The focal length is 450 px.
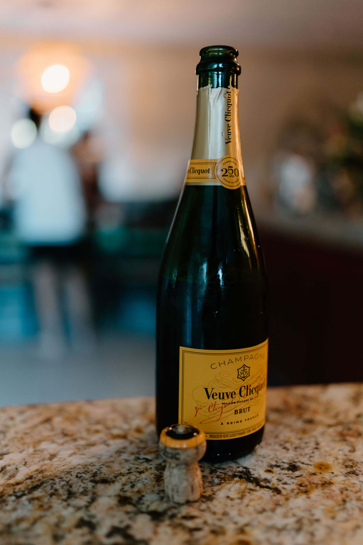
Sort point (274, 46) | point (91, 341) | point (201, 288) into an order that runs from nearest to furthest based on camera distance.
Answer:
1. point (201, 288)
2. point (91, 341)
3. point (274, 46)

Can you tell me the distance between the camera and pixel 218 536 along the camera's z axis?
353 millimetres

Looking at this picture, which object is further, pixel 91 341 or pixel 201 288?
pixel 91 341

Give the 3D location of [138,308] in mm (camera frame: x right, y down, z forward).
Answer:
(-307, 256, 3230)

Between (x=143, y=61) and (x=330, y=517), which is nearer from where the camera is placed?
(x=330, y=517)

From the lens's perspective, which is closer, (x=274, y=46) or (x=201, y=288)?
(x=201, y=288)

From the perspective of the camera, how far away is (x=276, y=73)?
4309mm

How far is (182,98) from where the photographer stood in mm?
4391

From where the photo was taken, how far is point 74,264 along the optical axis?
3332 millimetres

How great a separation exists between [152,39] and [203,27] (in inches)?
26.8

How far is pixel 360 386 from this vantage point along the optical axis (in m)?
0.66

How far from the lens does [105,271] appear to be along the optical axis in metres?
3.30

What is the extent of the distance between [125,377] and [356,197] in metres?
1.35

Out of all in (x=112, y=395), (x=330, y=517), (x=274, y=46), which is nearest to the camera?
(x=330, y=517)

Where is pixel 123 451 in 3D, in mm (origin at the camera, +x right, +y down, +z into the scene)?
(-62, 190, 484)

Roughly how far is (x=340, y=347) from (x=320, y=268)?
1.03 feet

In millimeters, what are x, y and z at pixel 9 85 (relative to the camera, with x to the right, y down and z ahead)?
(-1575, -1711, 4160)

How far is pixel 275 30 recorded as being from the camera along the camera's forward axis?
3.61 m

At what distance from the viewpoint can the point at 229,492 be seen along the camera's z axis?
41 cm

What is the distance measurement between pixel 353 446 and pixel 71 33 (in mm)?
4145

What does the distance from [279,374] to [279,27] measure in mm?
2881

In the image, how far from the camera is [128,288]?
3.31 m

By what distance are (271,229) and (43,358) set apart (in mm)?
1414
